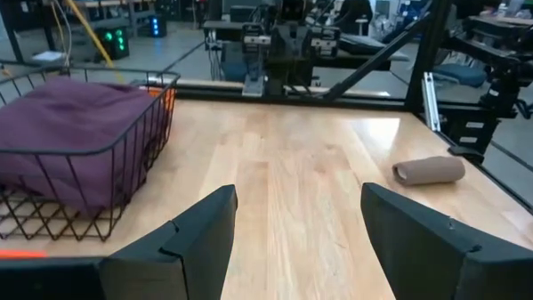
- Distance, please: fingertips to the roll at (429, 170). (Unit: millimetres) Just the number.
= 400
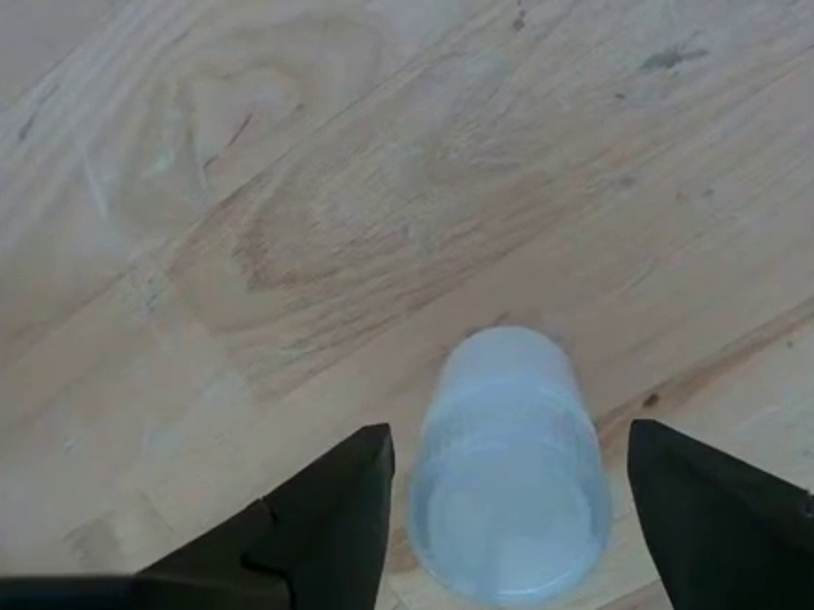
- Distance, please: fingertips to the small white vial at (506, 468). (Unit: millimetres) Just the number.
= 12
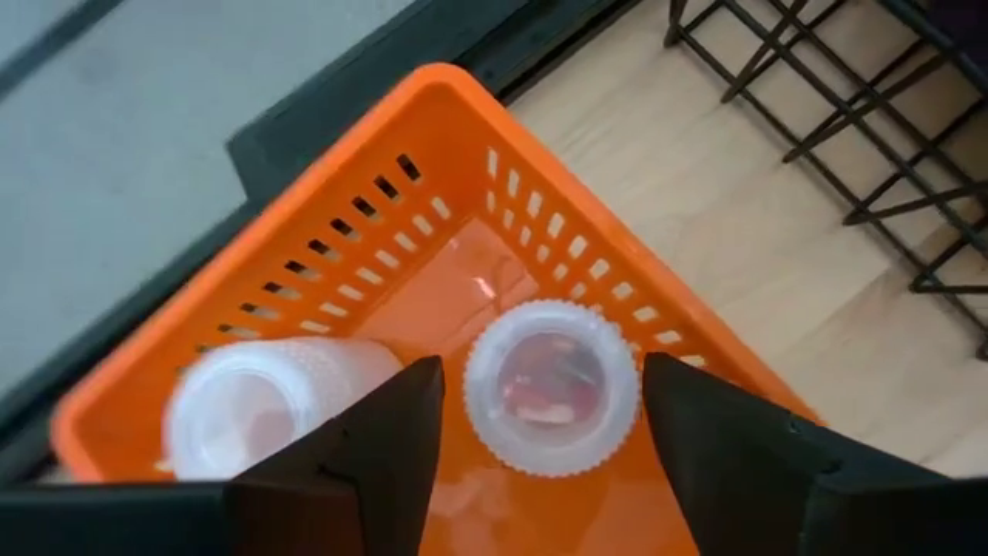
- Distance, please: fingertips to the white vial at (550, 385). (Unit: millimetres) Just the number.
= 13
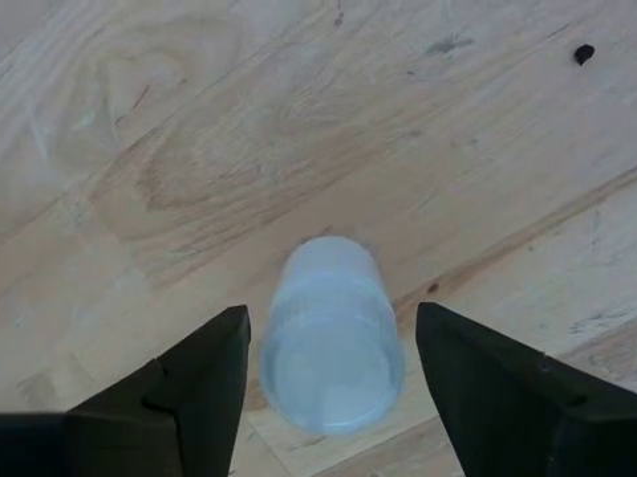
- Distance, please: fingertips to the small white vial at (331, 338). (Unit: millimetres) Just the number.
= 13
